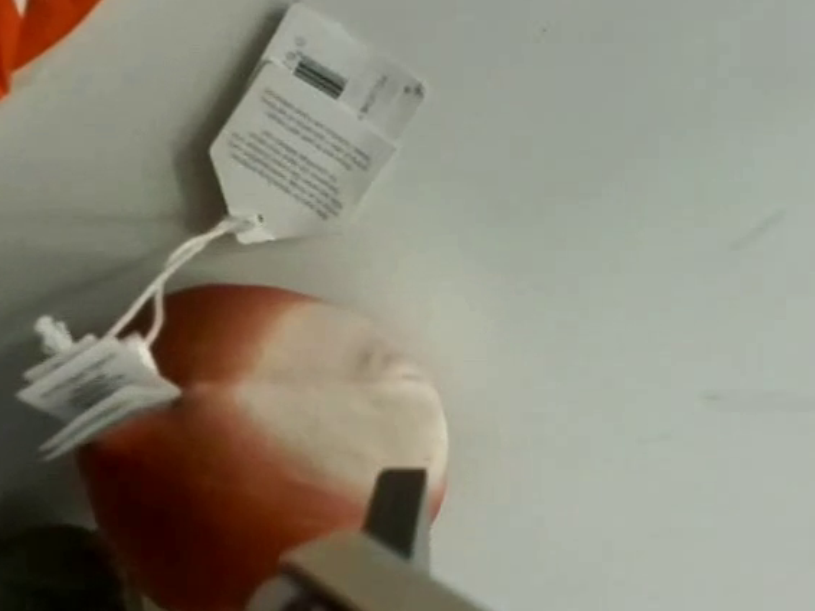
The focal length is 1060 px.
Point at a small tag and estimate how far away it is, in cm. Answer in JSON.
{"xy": [308, 143], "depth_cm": 23.1}
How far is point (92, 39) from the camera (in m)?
0.225
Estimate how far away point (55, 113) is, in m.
0.234
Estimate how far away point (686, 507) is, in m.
0.274
